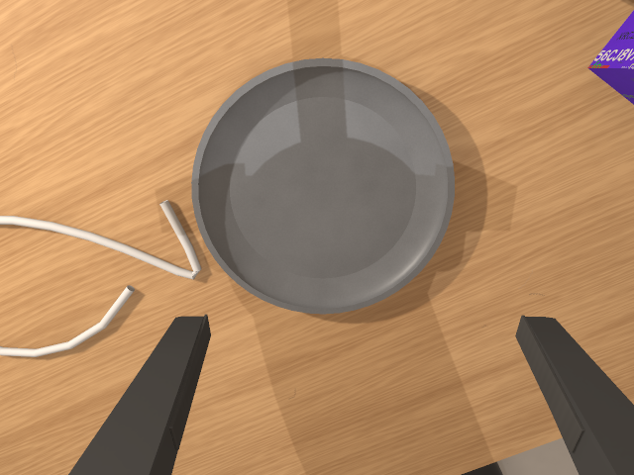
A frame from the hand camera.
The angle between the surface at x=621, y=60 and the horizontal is 90 degrees.
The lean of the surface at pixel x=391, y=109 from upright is 69 degrees.
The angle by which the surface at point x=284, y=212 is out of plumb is 90 degrees.
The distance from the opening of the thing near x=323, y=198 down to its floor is 0.009 meters.
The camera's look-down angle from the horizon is 70 degrees.
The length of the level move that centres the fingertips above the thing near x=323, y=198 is 0.008 meters.
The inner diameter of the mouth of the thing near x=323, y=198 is 0.132 meters.
